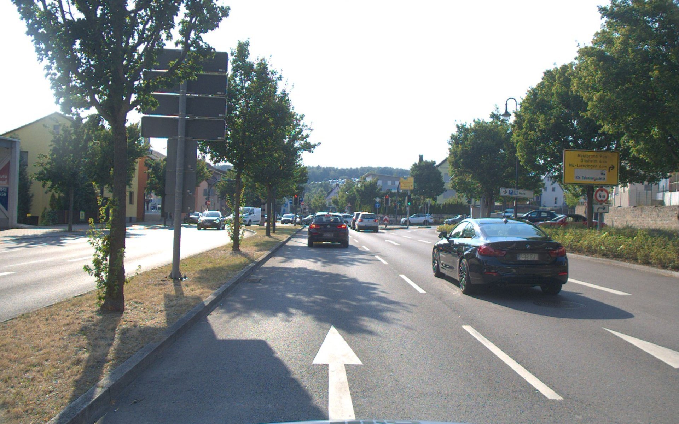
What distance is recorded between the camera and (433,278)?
13171 mm

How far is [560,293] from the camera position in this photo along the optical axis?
1048 cm

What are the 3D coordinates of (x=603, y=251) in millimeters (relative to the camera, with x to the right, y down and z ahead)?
(8520, 1342, 18832)

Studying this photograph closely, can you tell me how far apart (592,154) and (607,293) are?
14535mm

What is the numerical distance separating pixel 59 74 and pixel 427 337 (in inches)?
218

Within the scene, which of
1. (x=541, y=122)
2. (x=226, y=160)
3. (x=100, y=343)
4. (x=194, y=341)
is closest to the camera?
(x=100, y=343)

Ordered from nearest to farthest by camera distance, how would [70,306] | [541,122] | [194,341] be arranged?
[194,341], [70,306], [541,122]

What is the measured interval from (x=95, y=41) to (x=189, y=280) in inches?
210

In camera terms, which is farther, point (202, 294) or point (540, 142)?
point (540, 142)

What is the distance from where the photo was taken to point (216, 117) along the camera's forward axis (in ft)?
37.2

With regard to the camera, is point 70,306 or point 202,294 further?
point 202,294

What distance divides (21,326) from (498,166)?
31.7 m

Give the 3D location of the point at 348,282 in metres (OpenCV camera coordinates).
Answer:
(0.07, 1.51, 12.19)

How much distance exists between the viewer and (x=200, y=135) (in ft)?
37.1

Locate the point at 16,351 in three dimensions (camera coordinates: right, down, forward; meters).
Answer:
(-3.16, 1.31, 5.48)

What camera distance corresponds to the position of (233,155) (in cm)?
1810

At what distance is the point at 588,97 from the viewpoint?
695 inches

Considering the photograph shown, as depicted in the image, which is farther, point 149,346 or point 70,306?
point 70,306

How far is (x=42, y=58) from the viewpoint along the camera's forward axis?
7053 millimetres

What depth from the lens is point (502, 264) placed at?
9657 mm

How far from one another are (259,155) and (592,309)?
46.3ft

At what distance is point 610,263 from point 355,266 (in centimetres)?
785

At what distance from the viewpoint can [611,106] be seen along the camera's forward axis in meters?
16.8
